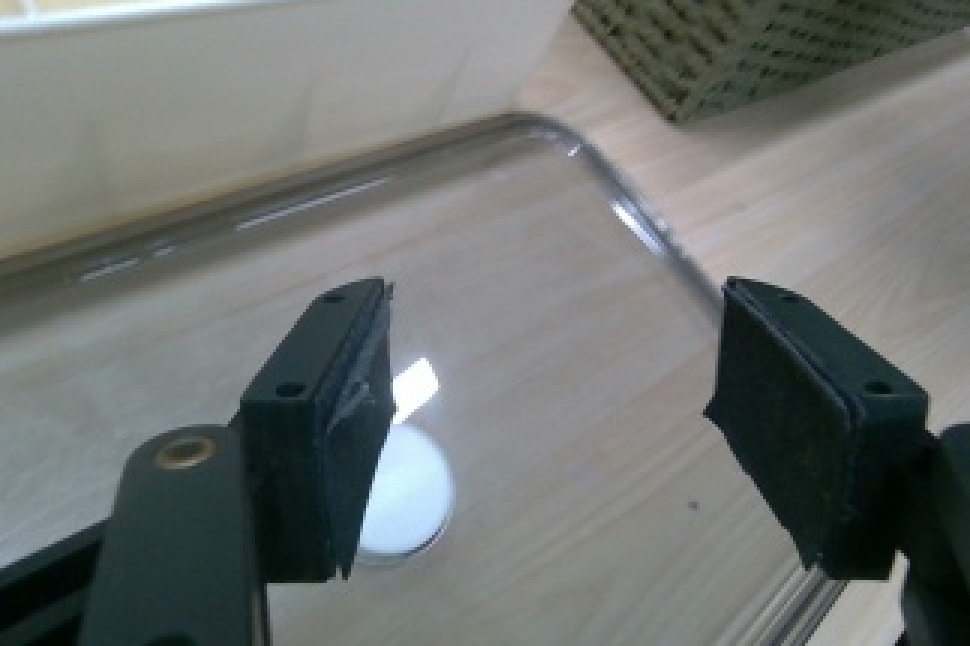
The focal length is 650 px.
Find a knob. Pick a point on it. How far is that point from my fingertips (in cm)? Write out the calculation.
Where the fingertips would meet: at (549, 328), depth ≈ 11.4 cm
Knob: at (403, 491), depth ≈ 17.3 cm
Ahead = object depth - fingertip depth = 17.3 - 11.4 = 5.9 cm
Right of the fingertips ≈ -3.3 cm
Down from the fingertips ≈ 4.7 cm
Distance = √(ahead² + right² + down²) = √(5.9² + (-3.3)² + 4.7²) = 8.2 cm
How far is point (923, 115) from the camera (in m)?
0.408
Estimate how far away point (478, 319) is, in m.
0.216
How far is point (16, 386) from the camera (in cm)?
16.0
